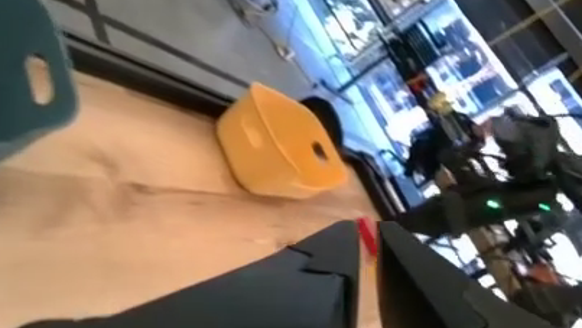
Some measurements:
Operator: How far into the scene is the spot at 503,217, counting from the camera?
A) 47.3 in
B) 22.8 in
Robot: B) 22.8 in
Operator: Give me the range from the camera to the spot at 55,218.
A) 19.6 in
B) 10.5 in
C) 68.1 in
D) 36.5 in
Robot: B) 10.5 in
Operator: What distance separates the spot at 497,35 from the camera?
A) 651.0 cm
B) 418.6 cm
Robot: B) 418.6 cm
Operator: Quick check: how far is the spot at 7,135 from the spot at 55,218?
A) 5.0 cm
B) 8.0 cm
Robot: A) 5.0 cm
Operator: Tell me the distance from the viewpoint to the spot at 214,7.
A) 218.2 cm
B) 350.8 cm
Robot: B) 350.8 cm
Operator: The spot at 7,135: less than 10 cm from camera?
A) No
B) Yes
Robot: A) No
